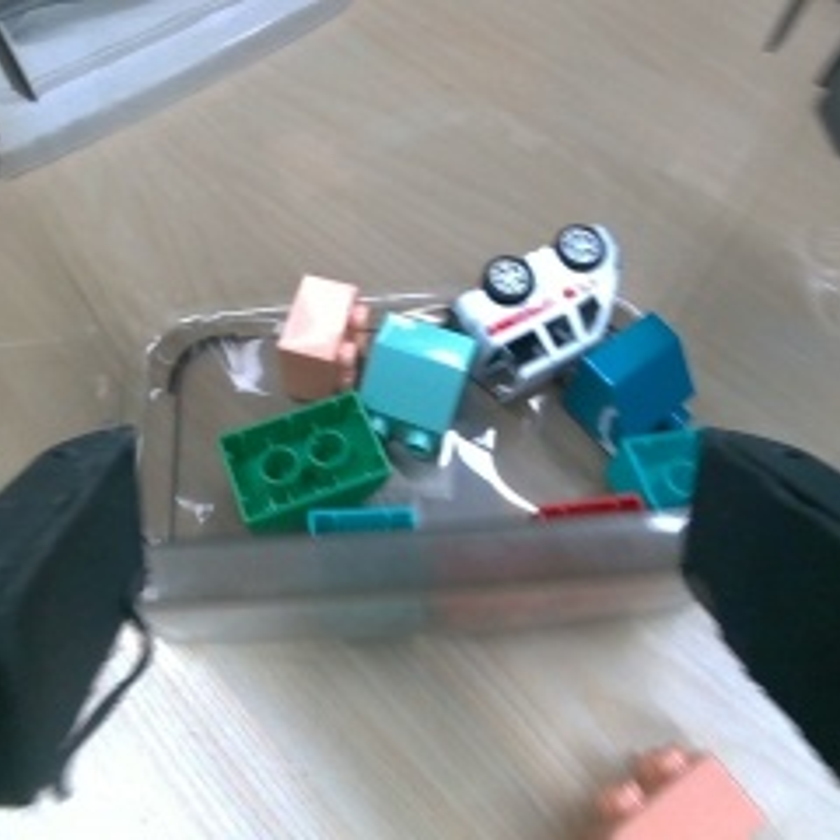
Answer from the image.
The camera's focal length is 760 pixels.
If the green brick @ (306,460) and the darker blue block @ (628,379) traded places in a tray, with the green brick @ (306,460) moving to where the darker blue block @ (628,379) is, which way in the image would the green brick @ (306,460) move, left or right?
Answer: right
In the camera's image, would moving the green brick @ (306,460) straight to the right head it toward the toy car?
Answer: yes
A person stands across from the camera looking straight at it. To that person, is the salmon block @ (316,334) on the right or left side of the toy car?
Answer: right
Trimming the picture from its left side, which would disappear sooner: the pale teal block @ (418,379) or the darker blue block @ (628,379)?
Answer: the pale teal block
